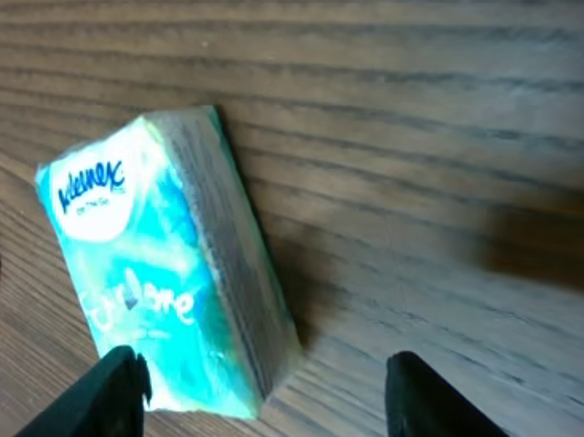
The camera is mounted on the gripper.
The end effector points straight at the teal packet at (142,195) after shifting 0.03 m left and 0.02 m up.
The forward offset of the teal packet at (142,195) from the gripper's fingertips along the gripper's pointing direction is 0.03 m.
